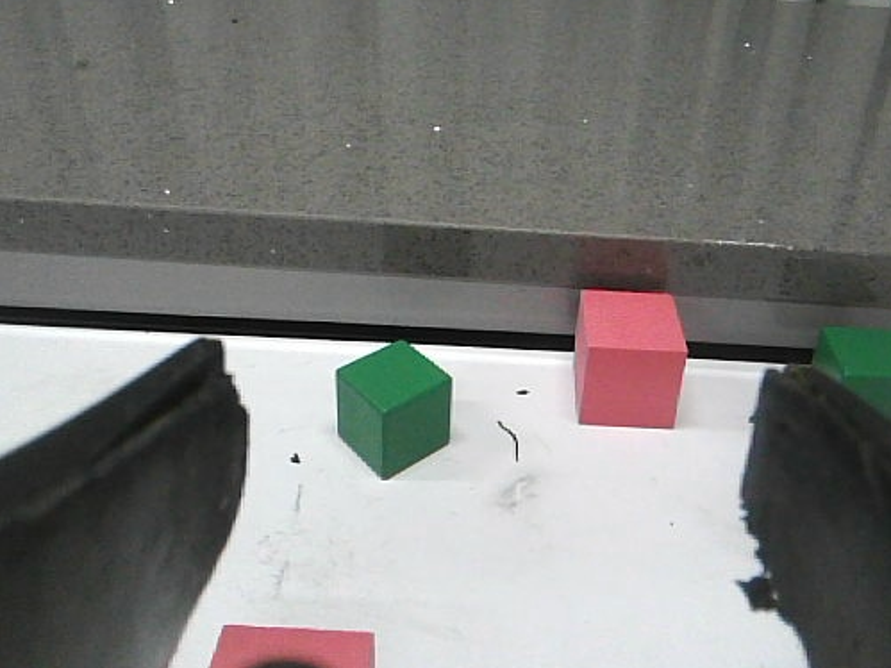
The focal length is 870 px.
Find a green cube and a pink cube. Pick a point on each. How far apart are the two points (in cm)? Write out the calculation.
Green cube: pixel (395, 395), depth ≈ 48.6 cm
Pink cube: pixel (629, 333), depth ≈ 53.2 cm
Offset across the image ≈ 13.9 cm
Depth offset = 53.2 - 48.6 = 4.6 cm
Total distance = sqrt(offset across the image^2 + depth offset^2) = sqrt(13.9^2 + 4.6^2) = 14.6 cm
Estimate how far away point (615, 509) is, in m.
0.490
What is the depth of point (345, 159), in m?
0.637
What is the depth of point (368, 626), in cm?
41.8
